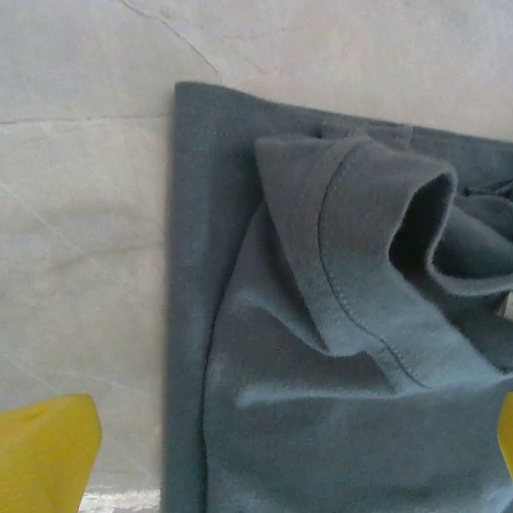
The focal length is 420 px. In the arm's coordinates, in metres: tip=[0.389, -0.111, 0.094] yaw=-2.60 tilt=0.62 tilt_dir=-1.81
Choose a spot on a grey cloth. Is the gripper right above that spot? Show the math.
Grey cloth: pixel (297, 403)
Spot straight below the gripper: (213, 350)
Gap right in the image ≈ 0.034 m
Gap up in the image ≈ -0.026 m
Image right, in the arm's axes = (cos(yaw), sin(yaw)) = (cos(-2.60), sin(-2.60)) = (-0.857, -0.516)
Image up, in the arm's axes = (-sin(yaw), cos(yaw)) = (0.516, -0.857)
Move = gap right · image right + gap up · image up = 0.034 · (-0.857, -0.516) + (-0.026) · (0.516, -0.857) = (-0.043, 0.005) m
Goal = tip + move = (0.389, -0.111) + (-0.043, 0.005) = (0.346, -0.106) m
Length of the move = √((-0.043)² + 0.005²) = 0.043 m
Lined up (within 0.02 m)? 0.043 ≥ 0.02, so no
